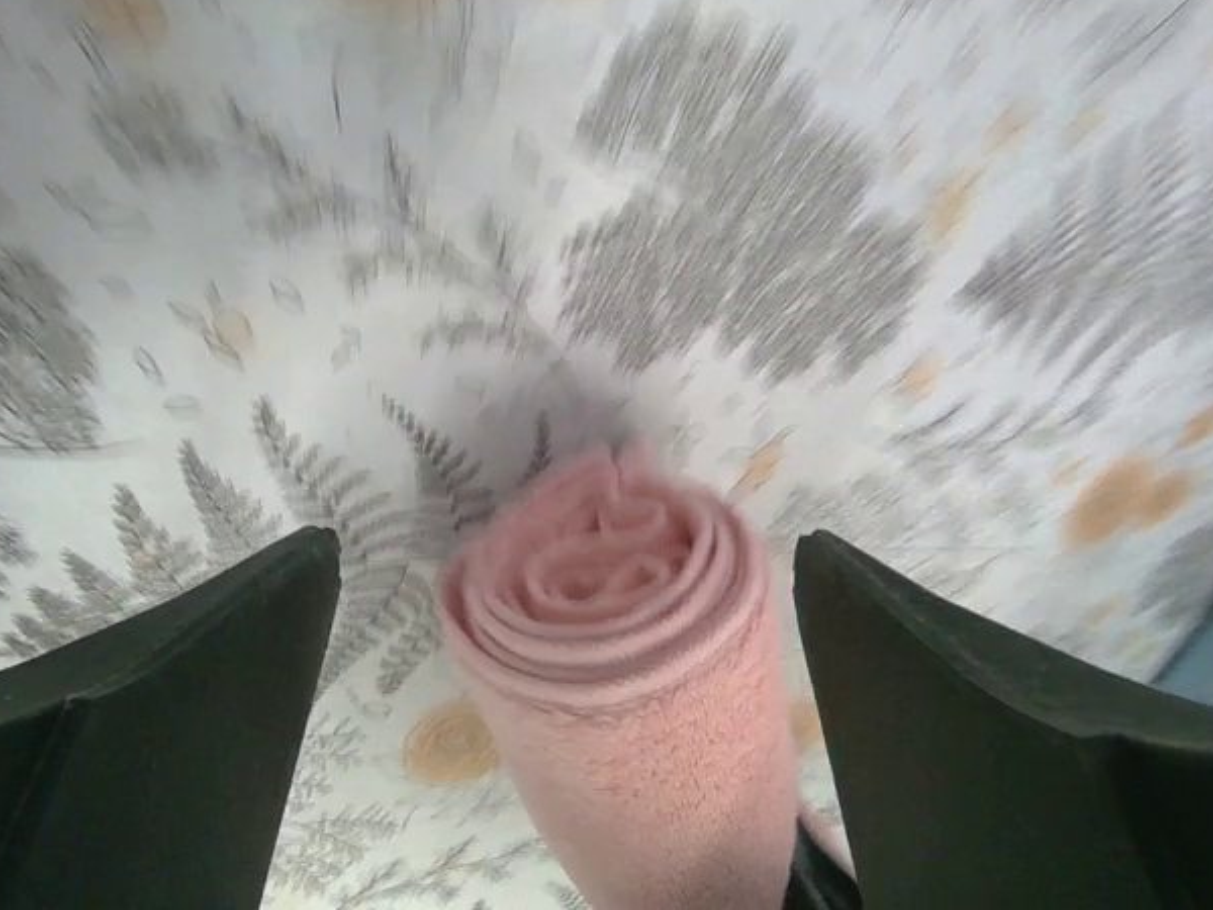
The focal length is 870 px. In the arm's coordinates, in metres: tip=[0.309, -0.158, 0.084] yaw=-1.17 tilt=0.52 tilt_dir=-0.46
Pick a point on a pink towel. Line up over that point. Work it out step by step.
Pink towel: at (603, 591)
Spot straight below the gripper: (437, 354)
Gap right in the picture ≈ 0.020 m
Gap up in the picture ≈ -0.039 m
Picture right, in the arm's axes = (cos(yaw), sin(yaw)) = (cos(-1.17), sin(-1.17)) = (0.390, -0.921)
Picture up, in the arm's axes = (-sin(yaw), cos(yaw)) = (0.921, 0.390)
Move = gap right × picture right + gap up × picture up = 0.020 × (0.390, -0.921) + (-0.039) × (0.921, 0.390) = (-0.028, -0.034) m
Goal = tip + move = (0.309, -0.158) + (-0.028, -0.034) = (0.281, -0.192) m
Distance to move = √((-0.028)² + (-0.034)²) = 0.044 m
Lined up to begin with (within 0.02 m)? 0.044 ≥ 0.02, so no
